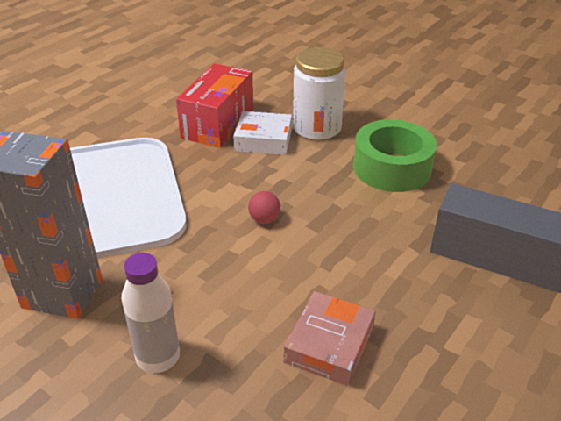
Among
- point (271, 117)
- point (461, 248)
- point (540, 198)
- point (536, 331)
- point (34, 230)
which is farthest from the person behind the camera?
point (271, 117)

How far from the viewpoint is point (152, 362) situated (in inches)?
25.78

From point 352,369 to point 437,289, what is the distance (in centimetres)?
16.9

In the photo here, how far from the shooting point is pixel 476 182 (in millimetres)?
917

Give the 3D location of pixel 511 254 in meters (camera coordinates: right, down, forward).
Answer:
(0.271, 0.052, 0.752)

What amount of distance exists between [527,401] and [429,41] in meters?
0.82

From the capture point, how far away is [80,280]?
0.71 metres

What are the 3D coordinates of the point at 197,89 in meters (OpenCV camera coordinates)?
(-0.126, -0.184, 0.976)

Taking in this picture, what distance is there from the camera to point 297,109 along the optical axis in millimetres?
978

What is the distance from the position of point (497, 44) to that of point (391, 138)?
1.506ft

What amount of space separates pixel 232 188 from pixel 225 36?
49.5 centimetres

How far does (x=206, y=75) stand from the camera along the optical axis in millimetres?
1010

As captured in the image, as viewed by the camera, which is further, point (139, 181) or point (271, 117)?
point (271, 117)

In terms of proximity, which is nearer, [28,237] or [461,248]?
[28,237]

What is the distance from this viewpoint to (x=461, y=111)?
1066 mm

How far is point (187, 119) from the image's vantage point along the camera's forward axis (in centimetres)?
97.2

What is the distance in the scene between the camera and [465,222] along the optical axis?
2.475ft
